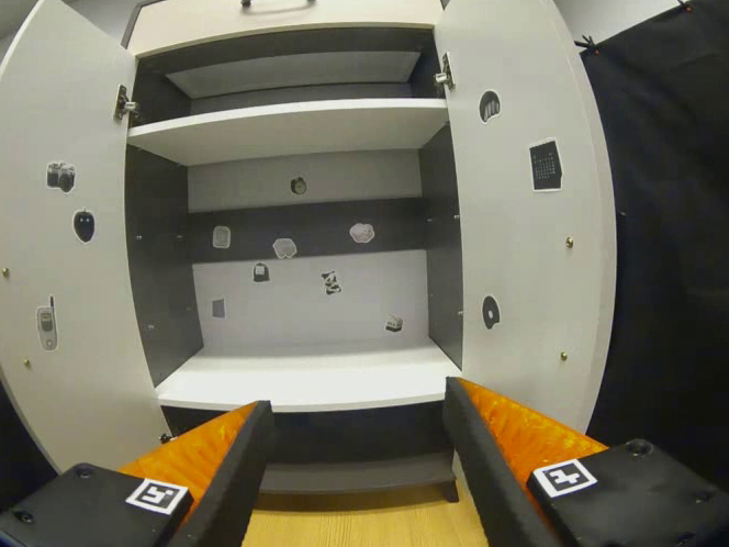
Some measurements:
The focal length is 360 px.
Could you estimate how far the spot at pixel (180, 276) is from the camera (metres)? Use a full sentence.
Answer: The spot at pixel (180, 276) has a depth from the camera of 0.380 m.
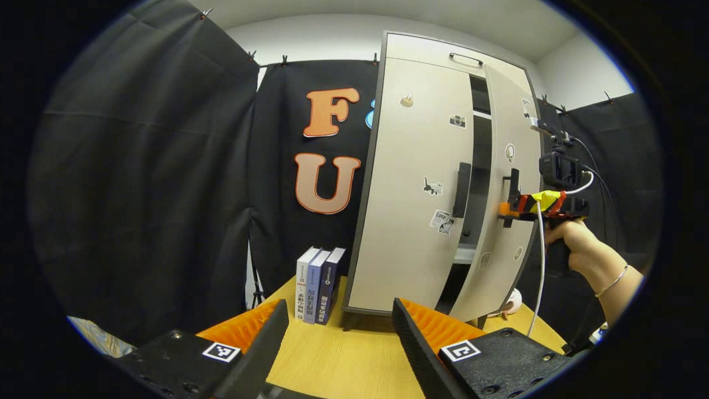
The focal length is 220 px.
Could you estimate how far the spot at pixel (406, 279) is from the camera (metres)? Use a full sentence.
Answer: The spot at pixel (406, 279) has a depth from the camera of 0.541 m.
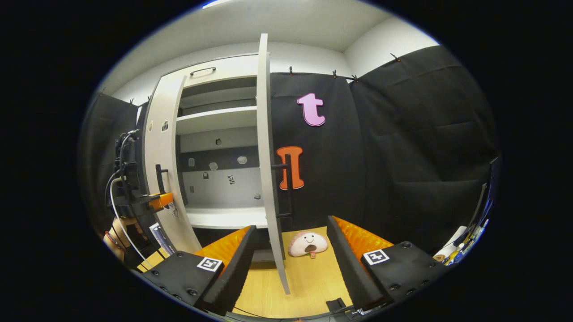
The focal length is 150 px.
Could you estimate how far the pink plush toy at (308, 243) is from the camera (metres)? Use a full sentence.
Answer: The pink plush toy at (308, 243) has a depth from the camera of 0.396 m.
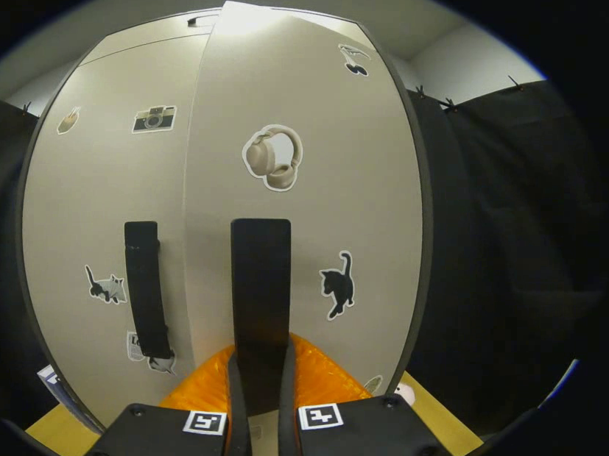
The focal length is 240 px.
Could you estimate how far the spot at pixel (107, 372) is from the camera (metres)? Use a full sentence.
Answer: The spot at pixel (107, 372) has a depth from the camera of 0.108 m.
